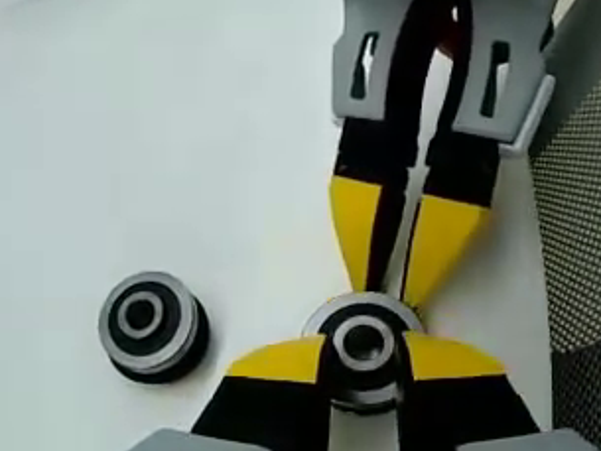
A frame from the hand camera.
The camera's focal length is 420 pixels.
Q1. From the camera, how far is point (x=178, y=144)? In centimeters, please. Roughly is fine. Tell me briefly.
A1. The camera is 23 centimeters from point (x=178, y=144).

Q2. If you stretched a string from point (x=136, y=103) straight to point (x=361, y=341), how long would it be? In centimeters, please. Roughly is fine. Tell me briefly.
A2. They're about 22 centimeters apart.

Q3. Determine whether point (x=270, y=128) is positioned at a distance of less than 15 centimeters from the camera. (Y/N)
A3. N.

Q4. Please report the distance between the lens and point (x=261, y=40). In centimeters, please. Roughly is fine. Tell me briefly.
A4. 30 centimeters, roughly.

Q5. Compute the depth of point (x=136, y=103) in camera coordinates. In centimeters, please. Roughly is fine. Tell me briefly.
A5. It's 27 centimeters away.

